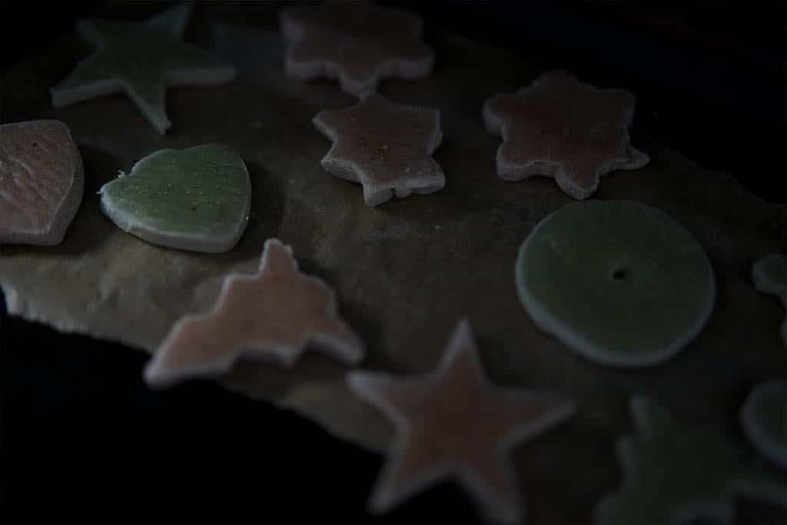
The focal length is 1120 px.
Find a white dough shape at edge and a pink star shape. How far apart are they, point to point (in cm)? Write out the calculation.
White dough shape at edge: pixel (183, 199), depth ~ 38.6 cm
Pink star shape: pixel (383, 147), depth ~ 40.5 cm
Offset across the image ~ 7.2 cm
Depth offset = 40.5 - 38.6 = 1.9 cm
Distance = sqrt(offset across the image**2 + depth offset**2) = sqrt(7.2**2 + 1.9**2) = 7.4 cm
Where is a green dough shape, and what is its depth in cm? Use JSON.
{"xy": [616, 281], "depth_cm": 36.2}
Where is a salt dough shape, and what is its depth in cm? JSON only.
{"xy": [257, 323], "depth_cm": 34.9}
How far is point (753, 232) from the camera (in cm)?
38.8
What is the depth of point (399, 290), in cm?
37.0
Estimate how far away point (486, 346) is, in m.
0.357
